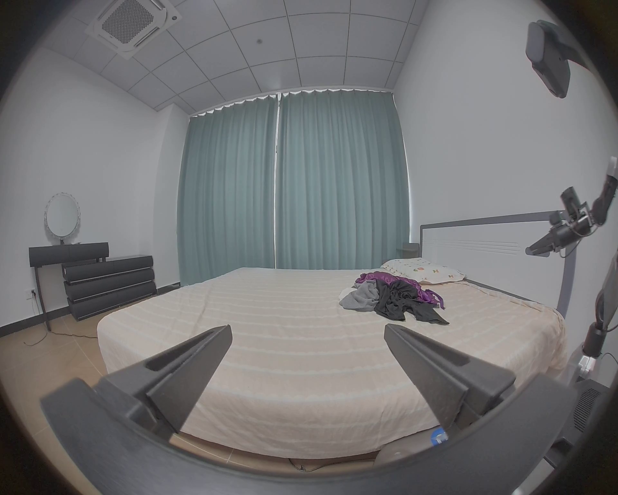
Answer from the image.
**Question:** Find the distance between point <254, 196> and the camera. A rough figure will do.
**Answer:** about 2.0 m

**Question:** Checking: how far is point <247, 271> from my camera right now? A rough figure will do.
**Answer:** about 1.6 m

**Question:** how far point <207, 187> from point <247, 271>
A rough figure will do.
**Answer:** about 1.5 m

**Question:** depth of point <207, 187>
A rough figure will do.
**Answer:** about 2.1 m

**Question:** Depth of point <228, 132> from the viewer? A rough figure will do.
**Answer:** about 2.0 m

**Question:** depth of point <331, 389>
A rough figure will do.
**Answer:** about 0.3 m

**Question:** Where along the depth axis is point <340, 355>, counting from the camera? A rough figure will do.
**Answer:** about 0.4 m

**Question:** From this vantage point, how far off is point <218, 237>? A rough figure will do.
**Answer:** about 2.1 m

